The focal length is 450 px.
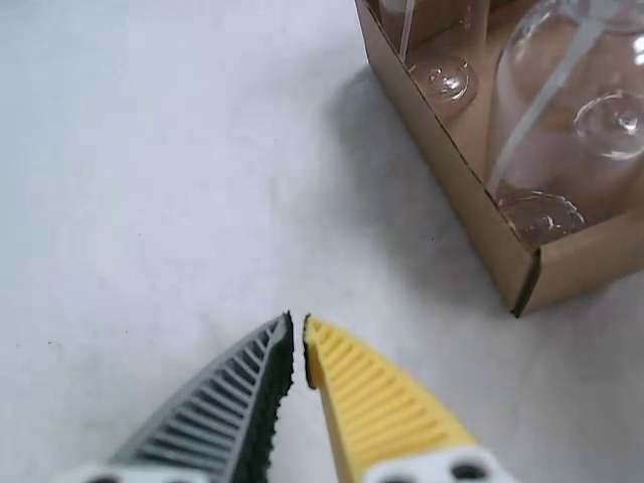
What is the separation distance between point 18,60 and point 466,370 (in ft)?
1.14

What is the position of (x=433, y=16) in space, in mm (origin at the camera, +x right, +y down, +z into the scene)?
(57, -117, 237)

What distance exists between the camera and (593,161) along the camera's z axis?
0.19 metres

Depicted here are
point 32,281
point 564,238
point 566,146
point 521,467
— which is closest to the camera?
point 564,238

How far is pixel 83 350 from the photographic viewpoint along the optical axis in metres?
0.20

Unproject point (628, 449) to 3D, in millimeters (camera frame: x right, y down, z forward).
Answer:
(101, 69, 149)

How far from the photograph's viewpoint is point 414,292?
186 millimetres

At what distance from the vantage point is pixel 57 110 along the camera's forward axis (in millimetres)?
280

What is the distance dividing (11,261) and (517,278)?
0.24 meters

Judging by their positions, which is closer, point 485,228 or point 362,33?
point 485,228

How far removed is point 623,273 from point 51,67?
343 mm

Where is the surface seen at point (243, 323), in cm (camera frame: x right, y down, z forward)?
(-3.5, 3.5, 19.5)

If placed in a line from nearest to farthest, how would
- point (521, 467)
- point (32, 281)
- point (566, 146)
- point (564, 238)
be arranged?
point (564, 238) < point (521, 467) < point (566, 146) < point (32, 281)

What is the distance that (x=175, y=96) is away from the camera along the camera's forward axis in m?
0.26

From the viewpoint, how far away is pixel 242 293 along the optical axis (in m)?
0.20

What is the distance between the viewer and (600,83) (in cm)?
18.7

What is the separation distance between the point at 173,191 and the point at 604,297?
0.651 feet

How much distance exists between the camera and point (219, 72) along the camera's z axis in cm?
26.4

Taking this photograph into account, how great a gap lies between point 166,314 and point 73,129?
0.14 meters

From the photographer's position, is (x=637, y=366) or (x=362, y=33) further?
(x=362, y=33)

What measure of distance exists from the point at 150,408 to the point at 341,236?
10.8 cm

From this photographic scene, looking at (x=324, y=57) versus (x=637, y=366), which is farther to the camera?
(x=324, y=57)

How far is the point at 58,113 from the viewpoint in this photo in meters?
0.28
